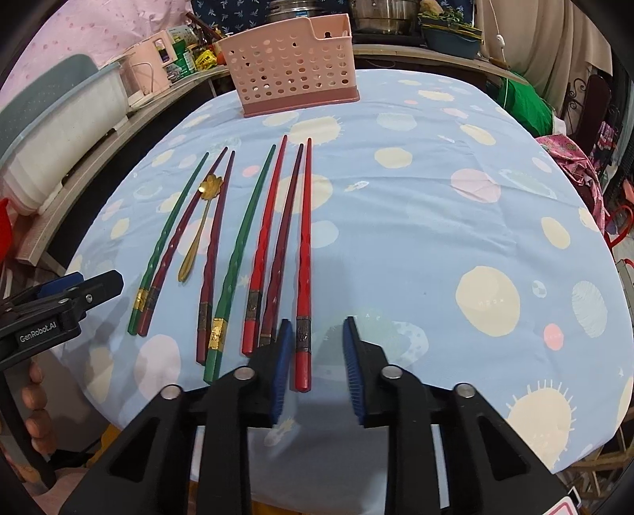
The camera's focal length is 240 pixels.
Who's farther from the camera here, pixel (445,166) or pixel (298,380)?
pixel (445,166)
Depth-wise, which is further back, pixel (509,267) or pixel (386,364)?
pixel (509,267)
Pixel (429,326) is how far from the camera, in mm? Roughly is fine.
about 121 millimetres
